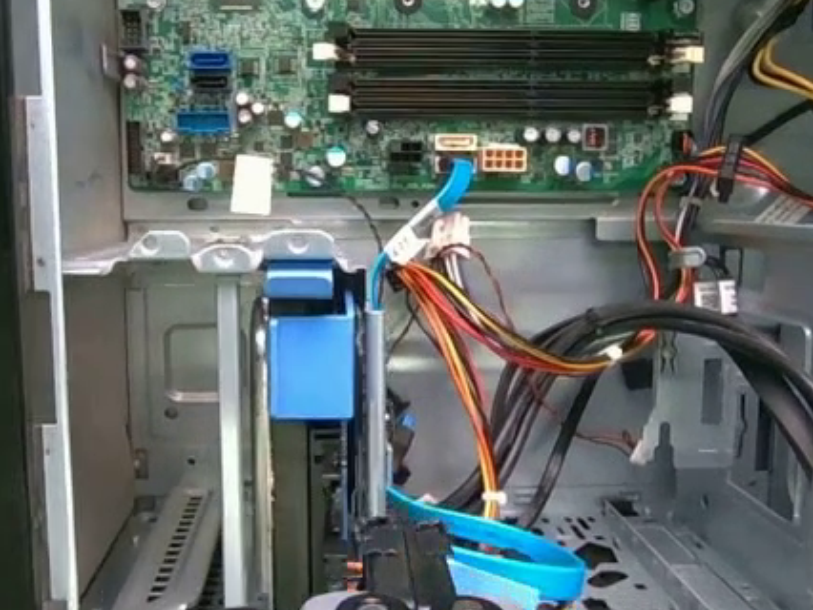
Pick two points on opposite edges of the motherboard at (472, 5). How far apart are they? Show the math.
Physical span ≈ 24.6 cm
Endpoints: (121, 5), (695, 5)
Apparent span = 695 - 121 = 574 px
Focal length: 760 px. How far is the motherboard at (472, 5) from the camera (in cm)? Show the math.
Distance from the camera = focal length × physical span / apparent span = 760 × 24.6 / 574 = 32.6 cm
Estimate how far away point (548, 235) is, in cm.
34.5
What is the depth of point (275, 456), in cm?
19.9
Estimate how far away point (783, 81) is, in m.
0.291
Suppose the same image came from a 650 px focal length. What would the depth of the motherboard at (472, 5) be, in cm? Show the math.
Distance from the camera = focal length × physical span / apparent span = 650 × 24.6 / 574 = 27.9 cm
